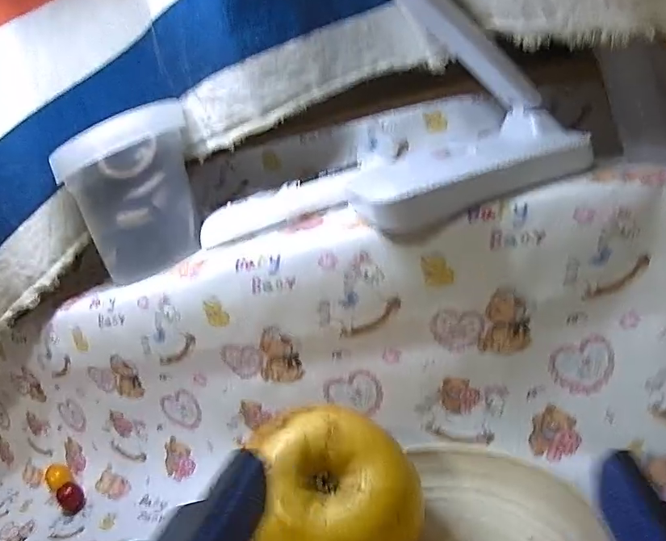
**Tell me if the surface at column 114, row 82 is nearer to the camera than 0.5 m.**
yes

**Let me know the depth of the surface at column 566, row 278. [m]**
0.227 m

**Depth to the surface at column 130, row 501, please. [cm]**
33.2 cm

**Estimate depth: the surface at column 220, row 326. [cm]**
29.3 cm

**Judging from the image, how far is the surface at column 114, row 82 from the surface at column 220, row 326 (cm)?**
22.7 cm

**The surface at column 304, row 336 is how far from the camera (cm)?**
28.0 cm

